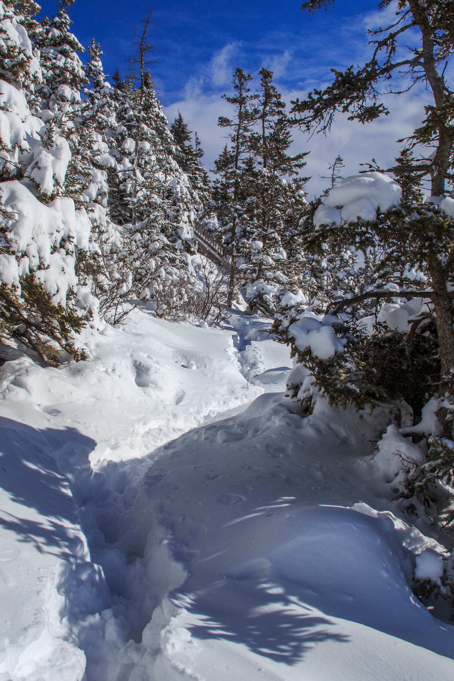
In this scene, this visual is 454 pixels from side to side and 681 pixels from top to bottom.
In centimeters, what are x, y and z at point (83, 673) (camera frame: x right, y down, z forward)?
(-104, 237, 278)

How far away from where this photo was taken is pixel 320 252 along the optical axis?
4.38 m

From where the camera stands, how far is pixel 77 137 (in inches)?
371

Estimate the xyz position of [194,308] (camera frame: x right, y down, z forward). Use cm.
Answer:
(-154, -158, 1734)

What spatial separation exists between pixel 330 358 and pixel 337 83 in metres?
3.82

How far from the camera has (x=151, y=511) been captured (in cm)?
457

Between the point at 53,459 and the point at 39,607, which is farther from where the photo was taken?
the point at 53,459

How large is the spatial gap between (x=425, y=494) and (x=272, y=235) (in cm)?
1694

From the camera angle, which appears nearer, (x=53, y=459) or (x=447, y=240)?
(x=447, y=240)

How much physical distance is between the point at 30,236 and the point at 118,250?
7481mm

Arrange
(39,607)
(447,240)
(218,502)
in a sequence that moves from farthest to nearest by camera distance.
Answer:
(218,502) → (447,240) → (39,607)

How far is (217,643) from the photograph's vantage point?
2.69 meters

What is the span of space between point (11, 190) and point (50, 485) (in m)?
4.38

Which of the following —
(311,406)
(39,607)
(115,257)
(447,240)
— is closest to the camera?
(39,607)

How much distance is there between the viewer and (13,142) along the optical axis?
588 centimetres

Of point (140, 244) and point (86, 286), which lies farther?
point (140, 244)

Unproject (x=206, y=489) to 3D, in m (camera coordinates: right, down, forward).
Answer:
(-0.27, 1.84, 4.77)

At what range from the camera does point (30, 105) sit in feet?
30.1

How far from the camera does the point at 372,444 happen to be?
5764mm

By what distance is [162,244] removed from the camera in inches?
578

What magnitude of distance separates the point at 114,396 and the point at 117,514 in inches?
116

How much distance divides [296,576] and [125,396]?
527 centimetres

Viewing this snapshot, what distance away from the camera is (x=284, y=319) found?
492 cm
